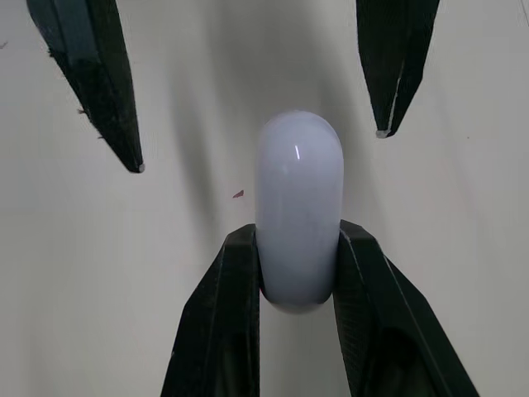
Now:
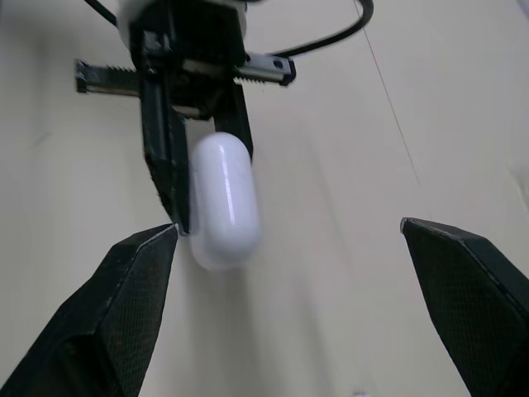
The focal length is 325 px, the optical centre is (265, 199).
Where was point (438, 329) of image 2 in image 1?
on the gripper
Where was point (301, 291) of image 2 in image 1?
hidden
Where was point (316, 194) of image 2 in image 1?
[365, 102]
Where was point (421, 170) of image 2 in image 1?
out of view
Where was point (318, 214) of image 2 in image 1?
[367, 131]
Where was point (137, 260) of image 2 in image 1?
on the gripper
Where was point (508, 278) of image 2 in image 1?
on the gripper
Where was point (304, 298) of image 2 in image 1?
hidden
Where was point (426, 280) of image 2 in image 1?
on the gripper
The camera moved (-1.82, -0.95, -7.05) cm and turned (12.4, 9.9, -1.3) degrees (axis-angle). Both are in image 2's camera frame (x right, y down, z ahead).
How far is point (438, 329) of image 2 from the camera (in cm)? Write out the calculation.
In image 1: it moves with the camera, so can't triangulate
Estimated depth: about 8.4 cm
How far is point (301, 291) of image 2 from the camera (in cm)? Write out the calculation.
In image 1: hidden, so can't triangulate
Estimated depth: about 24.6 cm
